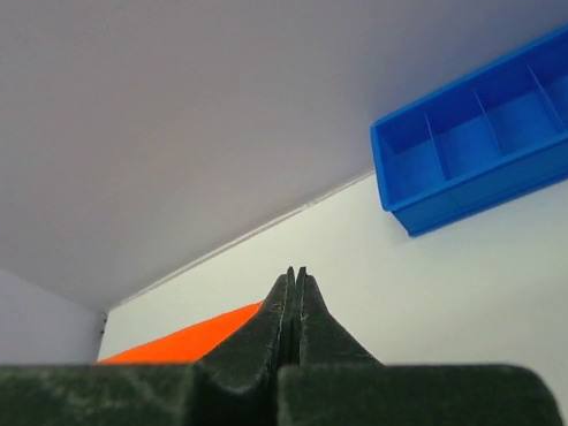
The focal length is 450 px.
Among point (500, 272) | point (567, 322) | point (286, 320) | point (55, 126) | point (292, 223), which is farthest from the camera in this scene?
point (292, 223)

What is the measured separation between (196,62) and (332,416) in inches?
27.32

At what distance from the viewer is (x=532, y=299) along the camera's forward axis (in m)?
0.519

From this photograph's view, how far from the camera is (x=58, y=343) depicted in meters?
1.030

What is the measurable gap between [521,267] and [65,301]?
98.9 centimetres

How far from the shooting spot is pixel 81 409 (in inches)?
1.30

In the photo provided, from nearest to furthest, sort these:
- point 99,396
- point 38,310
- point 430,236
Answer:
point 99,396 < point 430,236 < point 38,310

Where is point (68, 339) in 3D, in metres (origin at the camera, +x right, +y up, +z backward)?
(-0.490, -0.288, -1.056)

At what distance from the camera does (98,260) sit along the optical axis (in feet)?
3.259

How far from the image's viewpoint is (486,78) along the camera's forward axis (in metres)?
0.677

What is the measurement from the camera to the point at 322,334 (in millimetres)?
93

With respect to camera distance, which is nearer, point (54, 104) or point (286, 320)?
point (286, 320)

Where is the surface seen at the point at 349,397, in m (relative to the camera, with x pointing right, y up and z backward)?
(0.005, -0.013, -0.032)

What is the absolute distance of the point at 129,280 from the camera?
41.43 inches

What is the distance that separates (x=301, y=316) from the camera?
0.105m

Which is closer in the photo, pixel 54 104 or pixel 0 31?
pixel 0 31

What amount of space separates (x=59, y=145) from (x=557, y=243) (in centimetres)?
76.0

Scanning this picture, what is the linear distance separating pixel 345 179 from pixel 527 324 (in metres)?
0.427

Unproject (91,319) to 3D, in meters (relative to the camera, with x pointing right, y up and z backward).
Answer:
(-0.468, -0.260, -1.128)

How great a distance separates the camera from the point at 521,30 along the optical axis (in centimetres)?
65.2

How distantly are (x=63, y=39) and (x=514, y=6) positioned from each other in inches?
24.86

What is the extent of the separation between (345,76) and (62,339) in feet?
2.783

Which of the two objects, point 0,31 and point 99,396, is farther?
point 0,31
